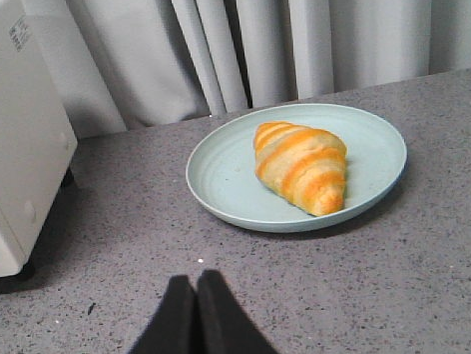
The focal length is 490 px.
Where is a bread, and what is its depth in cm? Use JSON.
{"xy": [300, 162], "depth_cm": 41.7}
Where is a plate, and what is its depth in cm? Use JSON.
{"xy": [224, 182], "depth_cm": 48.6}
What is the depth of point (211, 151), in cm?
52.1
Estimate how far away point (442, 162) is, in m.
0.45
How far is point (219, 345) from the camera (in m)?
0.08
